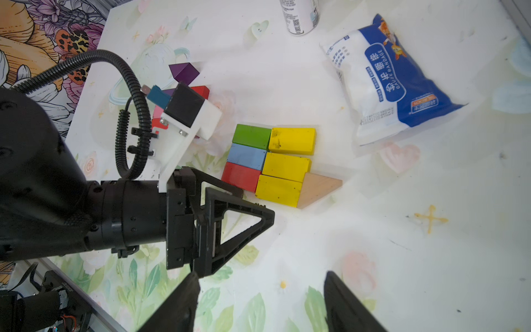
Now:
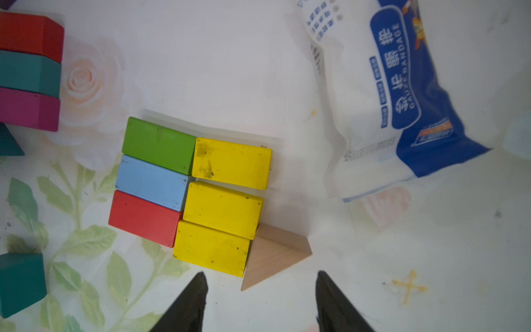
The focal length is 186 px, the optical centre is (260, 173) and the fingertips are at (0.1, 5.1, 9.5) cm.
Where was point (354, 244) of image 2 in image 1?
[379, 187]
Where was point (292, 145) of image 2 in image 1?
[330, 127]
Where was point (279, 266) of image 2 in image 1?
[320, 189]
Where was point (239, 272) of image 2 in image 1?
[296, 204]
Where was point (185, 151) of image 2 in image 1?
[266, 136]
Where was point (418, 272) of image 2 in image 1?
[436, 206]
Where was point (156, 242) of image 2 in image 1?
[246, 190]
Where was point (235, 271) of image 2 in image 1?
[293, 203]
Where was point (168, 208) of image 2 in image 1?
[253, 169]
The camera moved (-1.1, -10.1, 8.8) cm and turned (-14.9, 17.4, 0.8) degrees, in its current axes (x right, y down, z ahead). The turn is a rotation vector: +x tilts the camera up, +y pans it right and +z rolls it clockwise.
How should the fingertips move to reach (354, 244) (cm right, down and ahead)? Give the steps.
Same point in image 1: (379, 187)
Lens distortion: small
With the camera's turn undone = (379, 187) rotated by (14.9, -17.4, -0.8) degrees = (311, 138)
Disparity in y = 138 - 244 = -106 px
Pixels from centre = 138 - 173 = -35 px
Depth = (focal length * move down - pixels from centre * move ahead) / disparity = (186 * (-10.1) - (-35) * 8.8) / (-106) = (-1878.6 - (-308)) / (-106) = -1570.6 / (-106) = 14.8 cm
Right of the camera: about 7.5 cm
Down from the camera: about 5.3 cm
Offset = (right, down, depth) - fingertips = (7.5, 5.3, 14.8) - (0.1, 5.1, 9.5) = (7.4, 0.2, 5.3) cm
Would closing now pinch that exact spot? no
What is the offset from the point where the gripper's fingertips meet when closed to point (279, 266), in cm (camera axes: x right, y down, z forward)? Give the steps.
Same point in image 1: (320, 189)
Lens distortion: small
With the camera's turn undone = (320, 189) rotated by (14.9, -17.4, -0.8) degrees = (261, 140)
Disparity in y = 140 - 266 = -126 px
Pixels from centre = 140 - 173 = -33 px
Depth = (focal length * move down - pixels from centre * move ahead) / disparity = (186 * (-10.1) - (-33) * 8.8) / (-126) = (-1878.6 - (-290.4)) / (-126) = -1588.2 / (-126) = 12.6 cm
Right of the camera: about 1.3 cm
Down from the camera: about 5.9 cm
Offset = (right, down, depth) - fingertips = (1.3, 5.9, 12.6) - (0.1, 5.1, 9.5) = (1.2, 0.8, 3.1) cm
Would closing now pinch that exact spot? no
